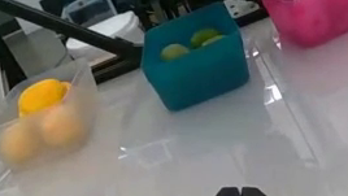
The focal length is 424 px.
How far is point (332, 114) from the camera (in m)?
0.386
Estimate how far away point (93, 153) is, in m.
0.508
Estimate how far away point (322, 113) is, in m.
0.395
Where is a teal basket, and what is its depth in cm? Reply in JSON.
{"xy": [198, 65], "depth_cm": 48.9}
